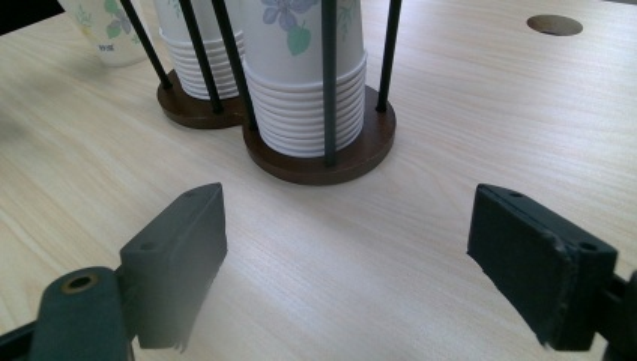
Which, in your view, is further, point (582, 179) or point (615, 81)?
point (615, 81)

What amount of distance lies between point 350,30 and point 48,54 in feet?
1.219

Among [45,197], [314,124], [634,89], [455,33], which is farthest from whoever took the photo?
[455,33]

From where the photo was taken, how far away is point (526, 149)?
215mm

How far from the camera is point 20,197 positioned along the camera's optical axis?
216 mm

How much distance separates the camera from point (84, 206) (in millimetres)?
207

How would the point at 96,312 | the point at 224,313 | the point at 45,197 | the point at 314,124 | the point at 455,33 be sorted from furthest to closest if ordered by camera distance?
1. the point at 455,33
2. the point at 45,197
3. the point at 314,124
4. the point at 224,313
5. the point at 96,312

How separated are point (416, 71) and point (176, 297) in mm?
276

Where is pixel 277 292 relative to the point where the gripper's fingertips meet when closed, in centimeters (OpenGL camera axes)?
(-2.9, -4.9, -5.0)

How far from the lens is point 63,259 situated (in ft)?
0.597

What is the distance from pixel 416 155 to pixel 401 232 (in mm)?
62

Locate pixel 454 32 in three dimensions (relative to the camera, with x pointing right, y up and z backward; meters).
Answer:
(0.139, 0.150, -0.330)

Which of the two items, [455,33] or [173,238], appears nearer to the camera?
[173,238]

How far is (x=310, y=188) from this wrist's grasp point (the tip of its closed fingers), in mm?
93

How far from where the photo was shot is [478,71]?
0.280 metres

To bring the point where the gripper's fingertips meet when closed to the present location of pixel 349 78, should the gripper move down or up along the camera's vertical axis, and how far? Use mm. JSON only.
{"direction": "up", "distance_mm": 61}

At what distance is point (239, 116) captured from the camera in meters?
0.243

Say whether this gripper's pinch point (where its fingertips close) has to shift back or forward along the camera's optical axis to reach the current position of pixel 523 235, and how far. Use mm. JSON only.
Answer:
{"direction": "back", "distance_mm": 36}

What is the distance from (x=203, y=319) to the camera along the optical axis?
0.155 metres

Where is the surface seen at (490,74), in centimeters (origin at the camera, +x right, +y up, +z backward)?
(14.7, 9.0, -27.6)

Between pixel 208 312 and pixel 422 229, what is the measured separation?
119mm

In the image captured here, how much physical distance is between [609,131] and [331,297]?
22.1cm

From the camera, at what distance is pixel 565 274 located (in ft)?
0.213

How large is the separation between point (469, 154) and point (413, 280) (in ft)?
0.332

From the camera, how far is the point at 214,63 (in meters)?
0.231

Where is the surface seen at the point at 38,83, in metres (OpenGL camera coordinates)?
(-0.271, 0.093, -0.314)

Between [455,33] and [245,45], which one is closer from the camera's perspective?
[245,45]
